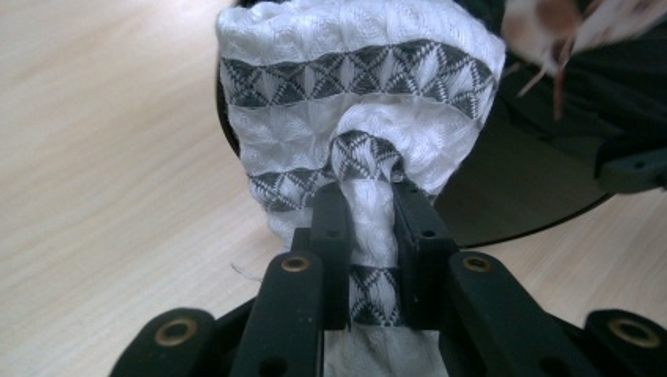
> Who's farther from the camera here, the surface at (202, 131) or the cloth at (370, 148)?
surface at (202, 131)
> Give me the range from the camera to the surface at (181, 79). Answer in m. A rough figure will do. Digits only.
0.26
> With the surface at (425, 340) as zero, what's the depth of the surface at (77, 135)? Answer in m. A rough figure will do. Digits only.
0.15
> the camera and the surface at (132, 226) more than 0.52 m apart? True or false?
False.
> Find the distance between the surface at (373, 266) and the camera. Answer in m. A rough figure will do. Digits only.
0.09
